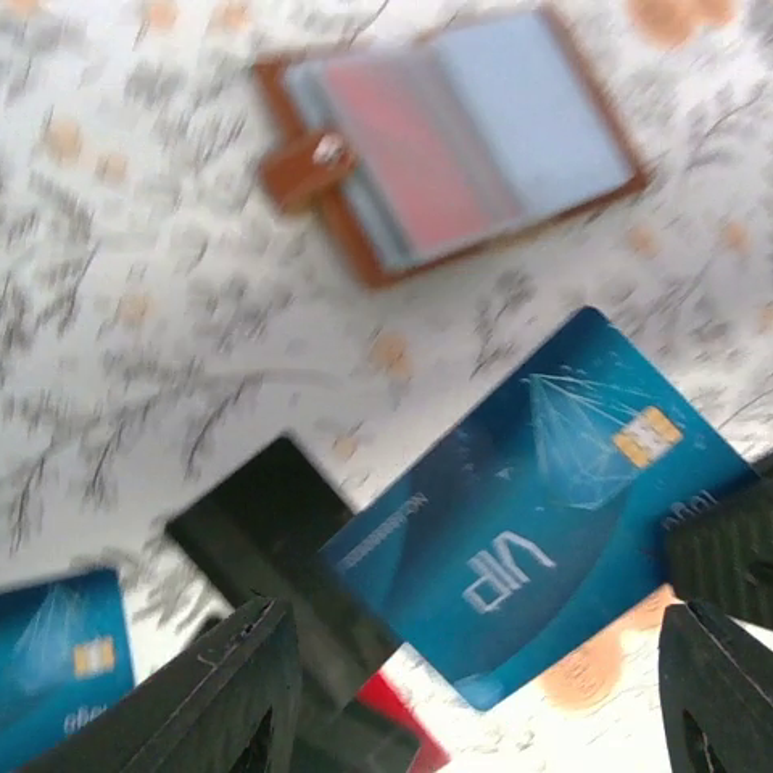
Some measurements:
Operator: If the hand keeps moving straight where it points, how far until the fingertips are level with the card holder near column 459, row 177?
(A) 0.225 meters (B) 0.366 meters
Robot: A
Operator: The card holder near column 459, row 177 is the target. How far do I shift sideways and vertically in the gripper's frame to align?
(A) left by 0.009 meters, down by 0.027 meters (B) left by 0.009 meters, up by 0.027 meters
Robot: B
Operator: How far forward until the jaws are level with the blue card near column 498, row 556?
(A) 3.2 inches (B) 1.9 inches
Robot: B
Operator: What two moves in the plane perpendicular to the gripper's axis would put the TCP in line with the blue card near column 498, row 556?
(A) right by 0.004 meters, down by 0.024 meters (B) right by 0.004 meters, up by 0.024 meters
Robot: A
